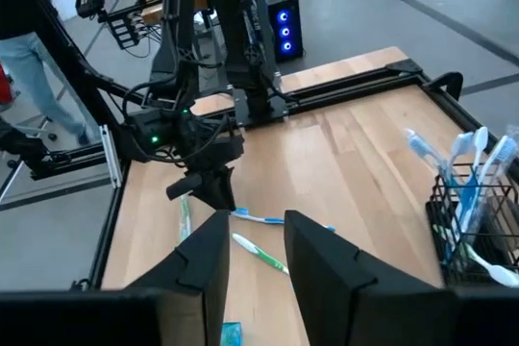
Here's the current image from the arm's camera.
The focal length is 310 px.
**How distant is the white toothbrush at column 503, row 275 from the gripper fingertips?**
Approximately 0.320 meters.

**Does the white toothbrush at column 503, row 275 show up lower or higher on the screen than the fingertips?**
Lower.

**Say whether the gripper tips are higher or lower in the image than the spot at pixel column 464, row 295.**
Higher.

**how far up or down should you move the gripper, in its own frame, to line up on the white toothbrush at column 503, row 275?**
Down 0.141 meters.

